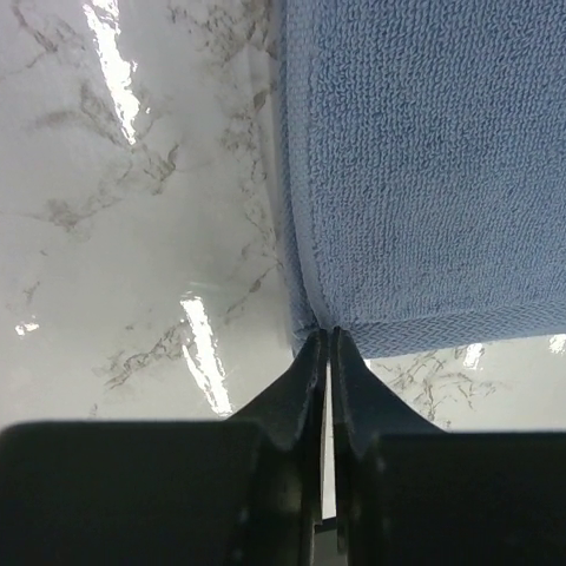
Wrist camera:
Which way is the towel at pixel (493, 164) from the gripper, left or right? Right.
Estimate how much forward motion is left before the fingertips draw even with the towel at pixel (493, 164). 2.9 cm.
